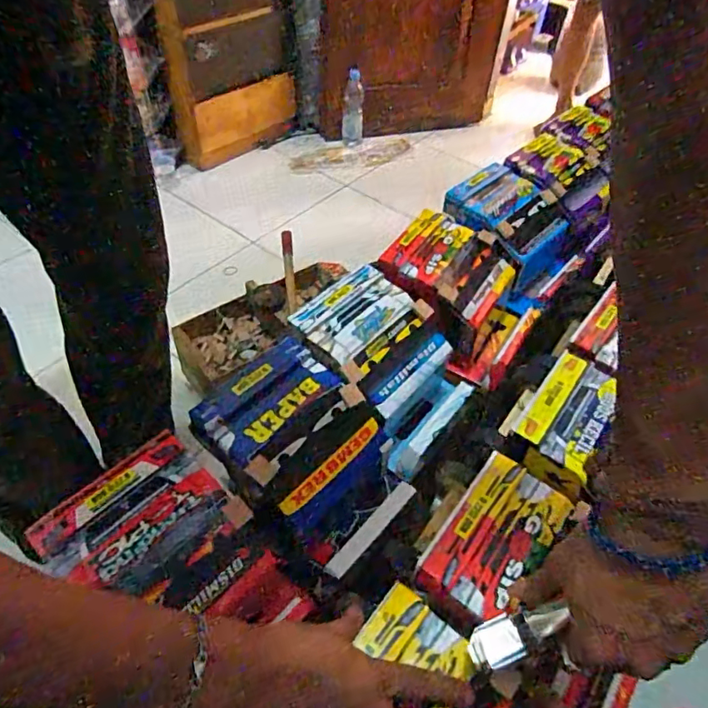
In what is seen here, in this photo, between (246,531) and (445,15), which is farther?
(445,15)

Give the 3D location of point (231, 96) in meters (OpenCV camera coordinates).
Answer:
(-0.364, -0.769, 1.575)

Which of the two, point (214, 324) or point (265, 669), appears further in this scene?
point (214, 324)

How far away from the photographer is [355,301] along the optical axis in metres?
0.630

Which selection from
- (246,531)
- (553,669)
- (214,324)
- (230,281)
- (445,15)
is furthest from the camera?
(445,15)

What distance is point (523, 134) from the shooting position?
6.987 feet

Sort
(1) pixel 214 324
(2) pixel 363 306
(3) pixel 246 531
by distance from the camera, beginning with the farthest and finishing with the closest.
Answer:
(1) pixel 214 324
(2) pixel 363 306
(3) pixel 246 531

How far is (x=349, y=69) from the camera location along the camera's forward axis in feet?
5.183

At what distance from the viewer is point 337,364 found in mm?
570

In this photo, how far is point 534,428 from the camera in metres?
0.520

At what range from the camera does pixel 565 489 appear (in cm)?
48.9

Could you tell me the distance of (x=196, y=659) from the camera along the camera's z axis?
410 mm

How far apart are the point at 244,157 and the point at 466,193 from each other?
1032 mm

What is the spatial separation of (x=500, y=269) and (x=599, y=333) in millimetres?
164

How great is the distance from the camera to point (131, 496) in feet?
1.486

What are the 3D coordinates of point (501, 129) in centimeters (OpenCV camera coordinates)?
(59.5, -90.9, 213.8)

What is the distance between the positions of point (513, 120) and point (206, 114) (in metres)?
1.260

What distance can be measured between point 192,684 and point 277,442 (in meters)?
0.203

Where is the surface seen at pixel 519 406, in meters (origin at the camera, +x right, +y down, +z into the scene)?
(0.189, 0.060, 0.604)

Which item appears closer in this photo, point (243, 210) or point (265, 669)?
point (265, 669)

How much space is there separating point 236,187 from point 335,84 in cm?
43.0

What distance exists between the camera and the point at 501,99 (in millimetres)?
2177

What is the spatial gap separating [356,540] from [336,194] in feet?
4.539
